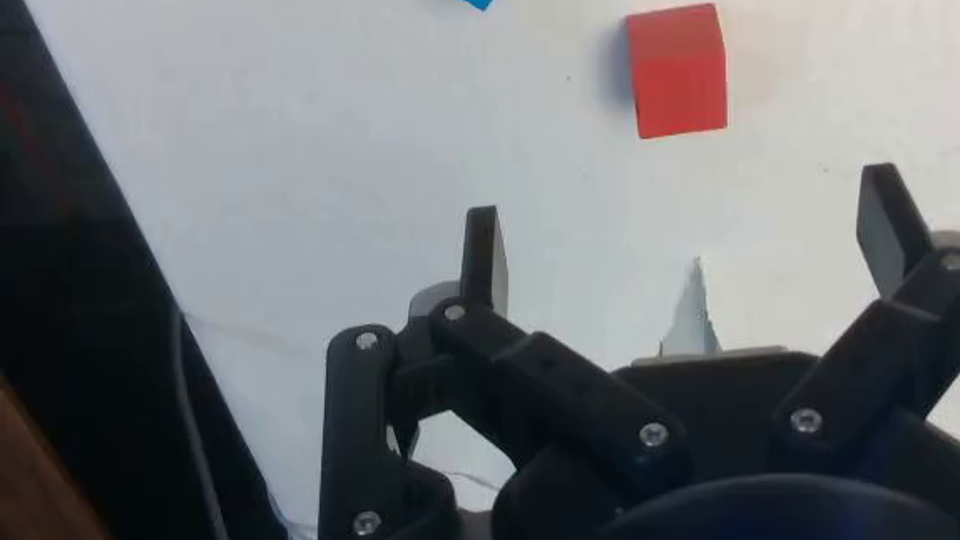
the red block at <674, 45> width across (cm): 4.7
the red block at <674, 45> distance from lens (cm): 53.4
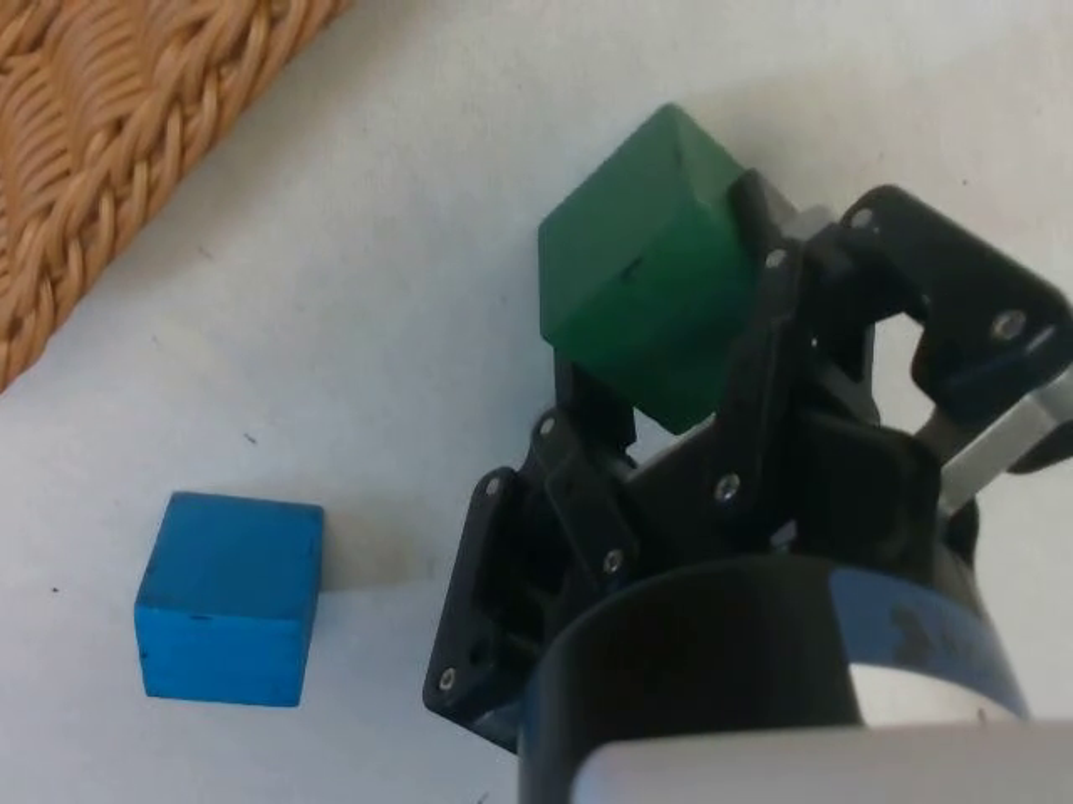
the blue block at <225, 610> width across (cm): 5.1
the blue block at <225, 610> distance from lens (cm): 31.1
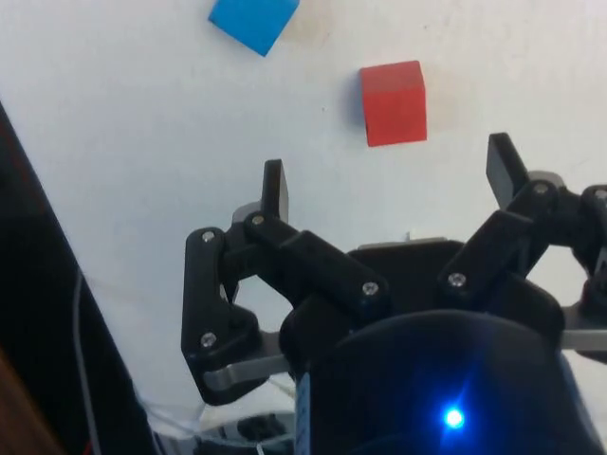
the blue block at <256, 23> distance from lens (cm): 42.4
